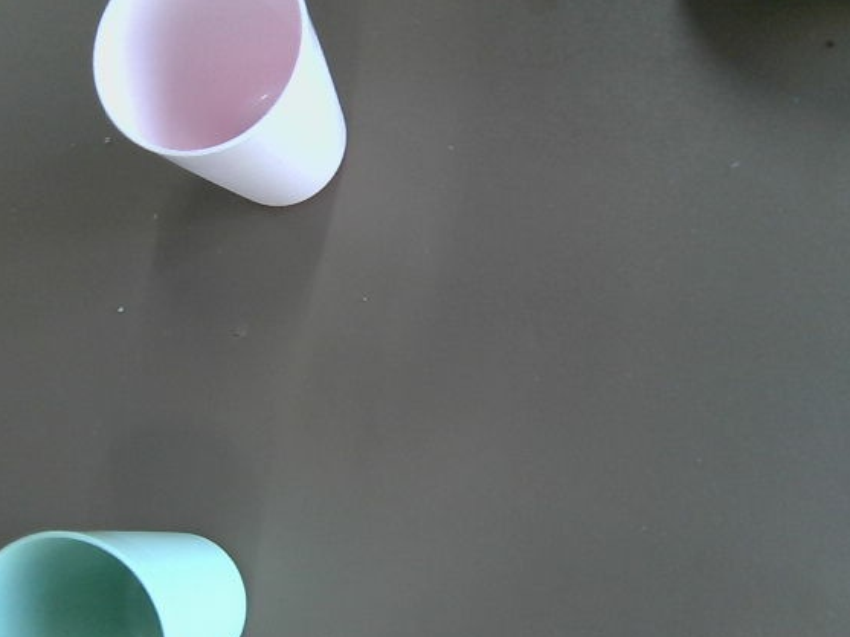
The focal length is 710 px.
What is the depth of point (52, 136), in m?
0.338
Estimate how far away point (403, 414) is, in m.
0.285
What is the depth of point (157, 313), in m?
0.315
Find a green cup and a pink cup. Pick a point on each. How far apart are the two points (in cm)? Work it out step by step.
Green cup: at (89, 631), depth ≈ 27.3 cm
Pink cup: at (226, 98), depth ≈ 30.0 cm
Offset in the image plane ≈ 22.1 cm
Depth offset = 30.0 - 27.3 = 2.7 cm
Total distance = √(offset in the image plane² + depth offset²) = √(22.1² + 2.7²) = 22.3 cm
